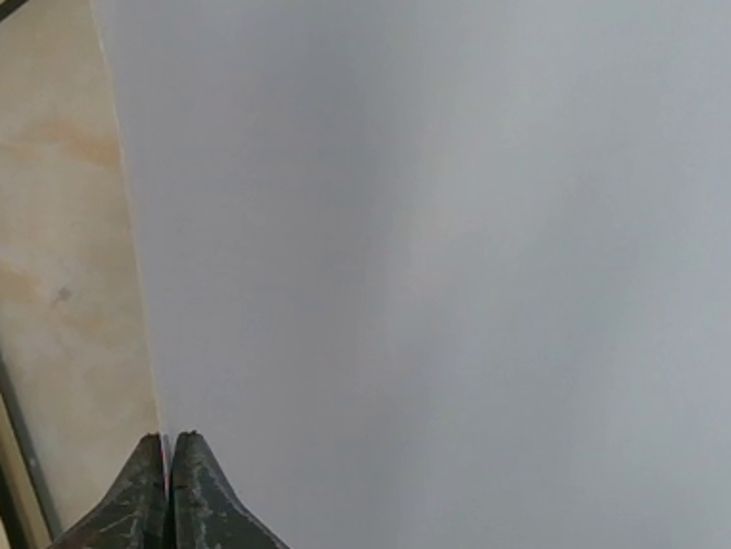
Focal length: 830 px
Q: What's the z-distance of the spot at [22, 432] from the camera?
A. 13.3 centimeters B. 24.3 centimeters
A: B. 24.3 centimeters
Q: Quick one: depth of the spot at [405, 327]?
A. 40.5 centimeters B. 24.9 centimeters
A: B. 24.9 centimeters
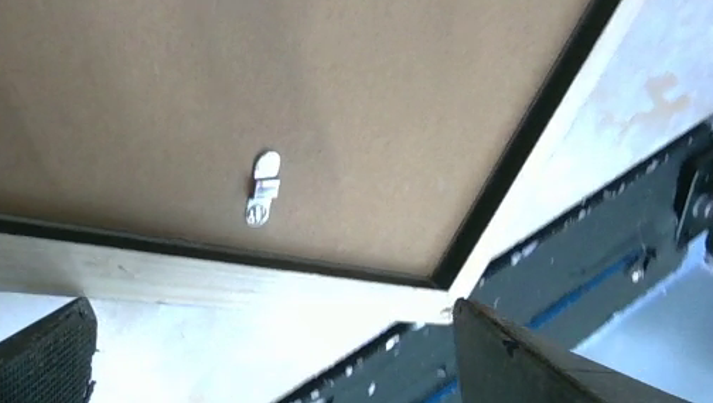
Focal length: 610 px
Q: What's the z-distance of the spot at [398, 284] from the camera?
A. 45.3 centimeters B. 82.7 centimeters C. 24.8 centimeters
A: C. 24.8 centimeters
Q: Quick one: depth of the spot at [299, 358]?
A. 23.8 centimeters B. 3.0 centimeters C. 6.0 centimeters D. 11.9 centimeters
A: A. 23.8 centimeters
